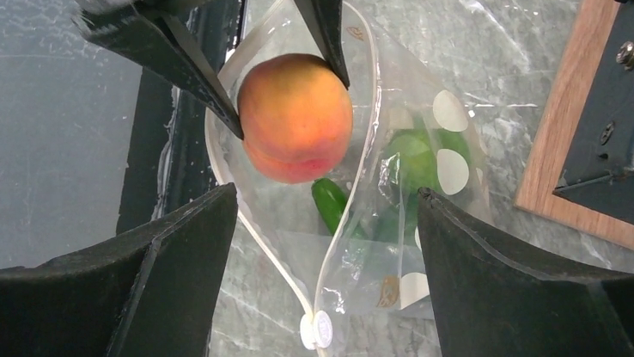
1. How much more forward travel do the fingers need to be level with the fruit at <295, 102>?
0.069 m
2. left or right of the gripper, the bag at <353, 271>?
right
3. The fruit at <295, 102> on the left side of the tool? True or false?
true
